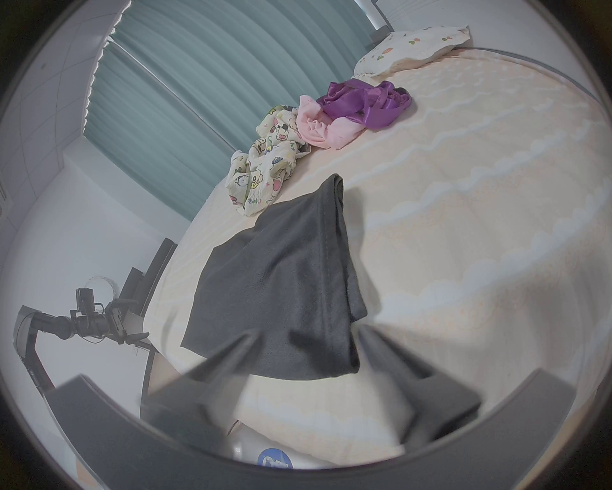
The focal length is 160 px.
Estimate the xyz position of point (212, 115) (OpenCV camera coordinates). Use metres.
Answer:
(-0.905, -1.263, 1.218)

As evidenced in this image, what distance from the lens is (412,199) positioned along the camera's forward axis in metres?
0.13

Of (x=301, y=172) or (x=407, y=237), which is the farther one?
(x=301, y=172)

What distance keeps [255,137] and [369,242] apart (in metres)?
1.76

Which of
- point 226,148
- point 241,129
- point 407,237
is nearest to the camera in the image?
point 407,237

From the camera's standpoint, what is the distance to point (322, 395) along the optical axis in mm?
90

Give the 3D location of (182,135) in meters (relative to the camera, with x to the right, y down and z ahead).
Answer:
(-1.343, -1.202, 1.334)

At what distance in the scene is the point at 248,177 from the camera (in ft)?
0.93

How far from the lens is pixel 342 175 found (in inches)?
8.49

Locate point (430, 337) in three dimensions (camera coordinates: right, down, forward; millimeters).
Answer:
(72, 53, 74)

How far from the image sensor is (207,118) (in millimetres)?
1238

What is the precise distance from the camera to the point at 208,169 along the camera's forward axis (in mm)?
1707

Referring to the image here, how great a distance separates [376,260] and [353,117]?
0.864ft

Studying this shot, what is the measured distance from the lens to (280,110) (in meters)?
0.32

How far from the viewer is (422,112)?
0.18 m

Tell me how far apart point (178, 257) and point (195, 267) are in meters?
0.51

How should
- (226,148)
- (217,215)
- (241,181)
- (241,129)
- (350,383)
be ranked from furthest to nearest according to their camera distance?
(226,148), (241,129), (217,215), (241,181), (350,383)

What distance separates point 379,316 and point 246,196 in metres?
0.29

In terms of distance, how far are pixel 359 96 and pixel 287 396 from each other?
40.6 cm

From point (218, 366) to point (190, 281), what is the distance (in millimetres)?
437

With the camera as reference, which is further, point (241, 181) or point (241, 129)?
point (241, 129)

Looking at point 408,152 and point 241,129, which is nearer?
point 408,152

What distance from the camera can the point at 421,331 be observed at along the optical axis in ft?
0.26
